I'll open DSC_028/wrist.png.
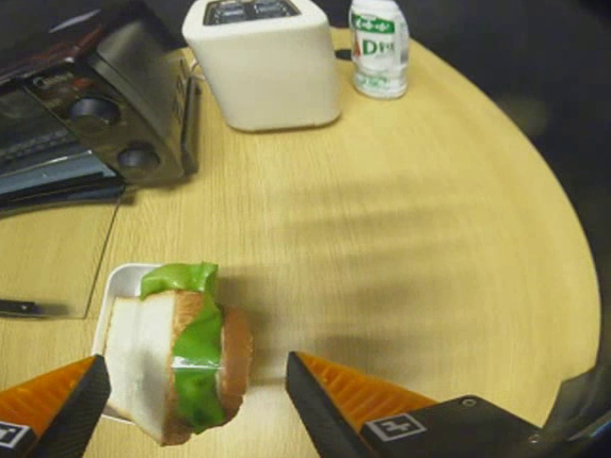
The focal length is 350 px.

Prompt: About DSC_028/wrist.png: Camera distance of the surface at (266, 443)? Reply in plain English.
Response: I'd say 23.5 cm.

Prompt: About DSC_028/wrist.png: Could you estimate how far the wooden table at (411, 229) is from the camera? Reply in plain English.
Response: The wooden table at (411, 229) sits about 32.5 cm away.

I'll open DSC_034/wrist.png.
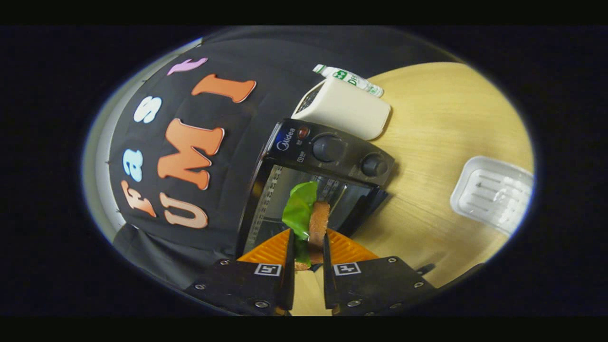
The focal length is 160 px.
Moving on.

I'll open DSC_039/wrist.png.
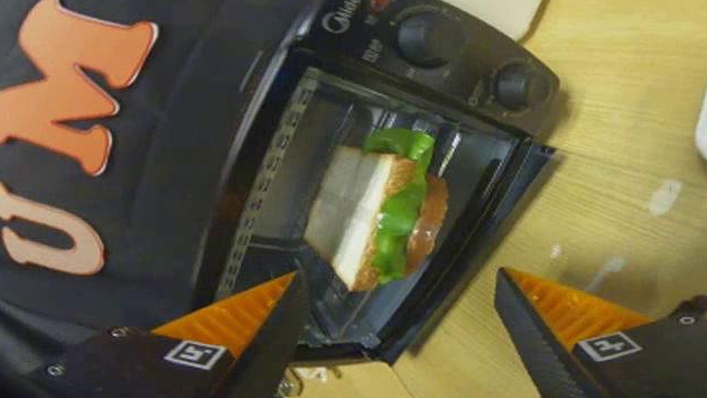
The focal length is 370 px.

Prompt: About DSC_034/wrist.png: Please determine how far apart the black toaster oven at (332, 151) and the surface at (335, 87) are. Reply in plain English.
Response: Somewhere around 15.6 cm.

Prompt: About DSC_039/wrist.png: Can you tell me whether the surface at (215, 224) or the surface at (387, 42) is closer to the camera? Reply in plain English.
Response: It's the surface at (387, 42).

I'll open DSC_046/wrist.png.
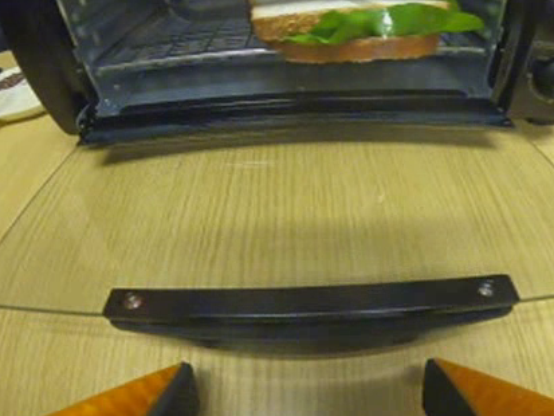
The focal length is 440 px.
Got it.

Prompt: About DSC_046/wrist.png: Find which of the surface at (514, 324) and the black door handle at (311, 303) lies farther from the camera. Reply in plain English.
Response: The surface at (514, 324) lies farther out.

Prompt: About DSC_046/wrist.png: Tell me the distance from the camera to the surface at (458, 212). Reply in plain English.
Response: 22.5 cm or so.

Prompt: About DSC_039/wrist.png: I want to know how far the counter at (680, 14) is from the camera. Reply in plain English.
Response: It's about 13.6 cm away.

